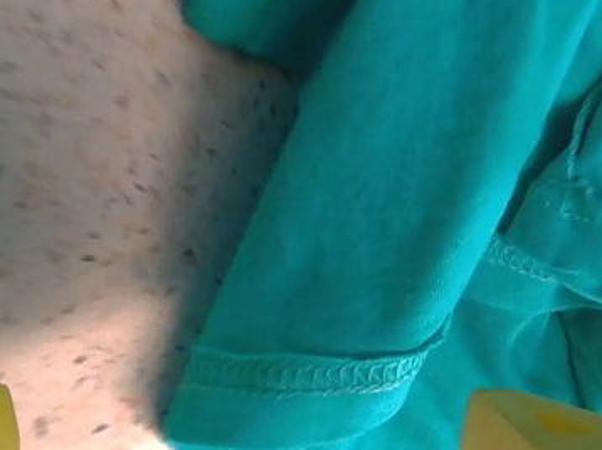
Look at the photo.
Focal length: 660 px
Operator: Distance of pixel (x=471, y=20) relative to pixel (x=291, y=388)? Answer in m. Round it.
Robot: 0.08m.
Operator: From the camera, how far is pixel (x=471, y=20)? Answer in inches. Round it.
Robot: 5in.
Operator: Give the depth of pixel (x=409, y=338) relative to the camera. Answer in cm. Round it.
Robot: 13cm.
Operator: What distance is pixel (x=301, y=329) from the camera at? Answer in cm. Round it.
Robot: 13cm.
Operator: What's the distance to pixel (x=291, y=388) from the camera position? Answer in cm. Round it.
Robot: 13cm.
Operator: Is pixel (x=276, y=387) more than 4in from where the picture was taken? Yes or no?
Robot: Yes.
